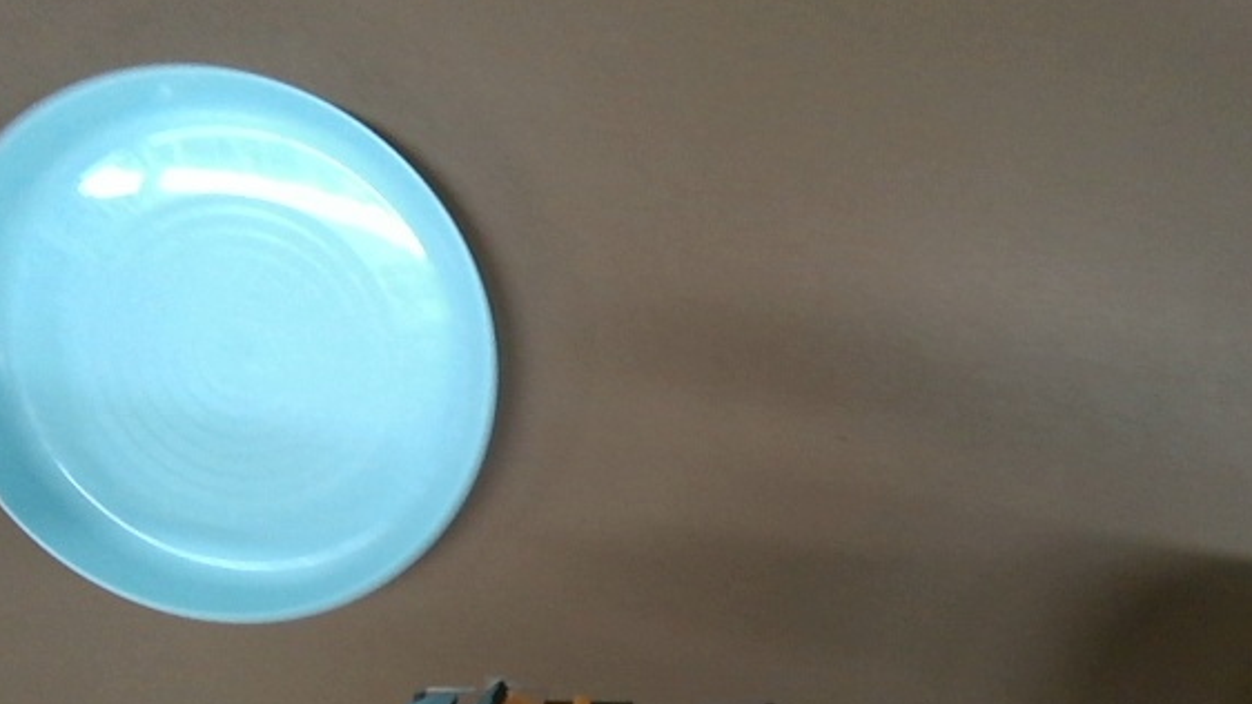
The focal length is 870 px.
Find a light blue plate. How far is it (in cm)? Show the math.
Location: (214, 328)
Opposite edges: (26, 529), (399, 156)
Size in pixels = √((399 - 26)² + (529 - 156)²) = 528 px
True size ≈ 18.4 cm
Distance = focal length · true size / size in pixels = 870 · 18.4 / 528 = 30.3 cm
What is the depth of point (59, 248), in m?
0.29
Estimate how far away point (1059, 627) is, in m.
0.35
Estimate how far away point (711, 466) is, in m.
0.33
